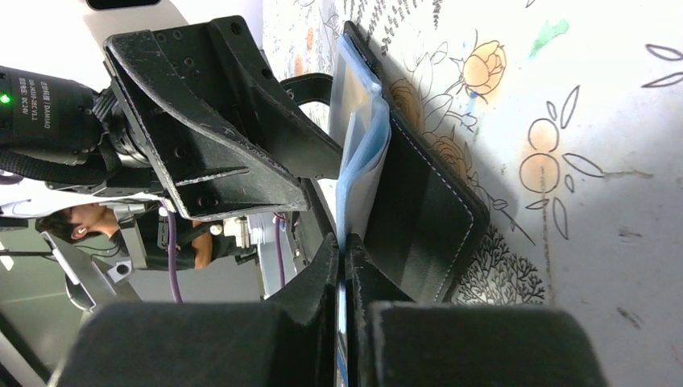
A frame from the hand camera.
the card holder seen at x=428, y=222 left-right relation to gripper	right
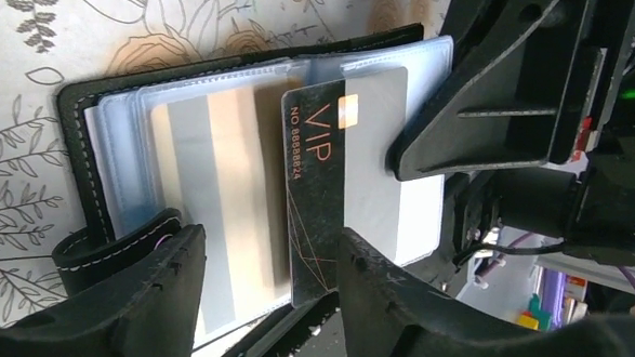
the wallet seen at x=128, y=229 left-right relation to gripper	left
